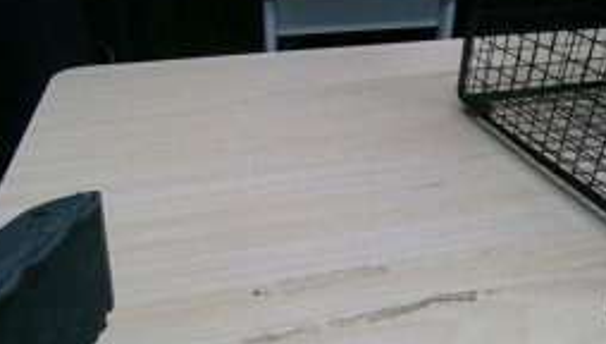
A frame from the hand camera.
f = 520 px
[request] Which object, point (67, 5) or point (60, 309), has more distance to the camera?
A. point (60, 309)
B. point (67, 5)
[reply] B. point (67, 5)
